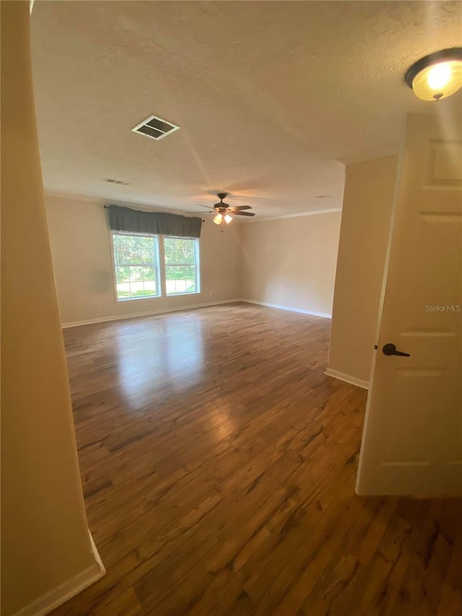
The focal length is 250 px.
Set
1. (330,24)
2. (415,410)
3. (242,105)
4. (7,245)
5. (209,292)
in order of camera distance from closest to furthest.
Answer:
(7,245)
(330,24)
(415,410)
(242,105)
(209,292)

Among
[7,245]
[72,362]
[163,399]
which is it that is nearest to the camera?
[7,245]

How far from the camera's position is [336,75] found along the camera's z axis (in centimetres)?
141

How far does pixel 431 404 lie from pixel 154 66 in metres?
2.43

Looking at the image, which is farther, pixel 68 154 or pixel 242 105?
pixel 68 154

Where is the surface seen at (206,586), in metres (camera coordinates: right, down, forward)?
(-0.11, 1.24, 1.12)

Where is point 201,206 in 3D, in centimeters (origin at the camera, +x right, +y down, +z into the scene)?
(-64, -221, 546)

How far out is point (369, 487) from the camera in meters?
1.54

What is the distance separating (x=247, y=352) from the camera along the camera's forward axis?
376 centimetres

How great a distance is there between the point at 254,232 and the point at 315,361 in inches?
191

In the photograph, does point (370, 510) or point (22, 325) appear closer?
point (22, 325)

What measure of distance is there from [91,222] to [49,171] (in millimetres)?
1830

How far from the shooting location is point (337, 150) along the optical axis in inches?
94.3

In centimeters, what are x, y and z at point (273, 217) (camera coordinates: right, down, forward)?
(112, -242, 668)

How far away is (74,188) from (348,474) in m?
5.17

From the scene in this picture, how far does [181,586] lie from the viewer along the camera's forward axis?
112 cm

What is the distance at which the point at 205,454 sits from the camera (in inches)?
72.7

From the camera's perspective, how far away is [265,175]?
3254mm

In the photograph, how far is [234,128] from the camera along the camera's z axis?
2.02 meters

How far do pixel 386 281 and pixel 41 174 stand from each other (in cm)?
155

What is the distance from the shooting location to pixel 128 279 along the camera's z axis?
5715mm

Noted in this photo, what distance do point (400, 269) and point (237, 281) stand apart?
6.71 metres
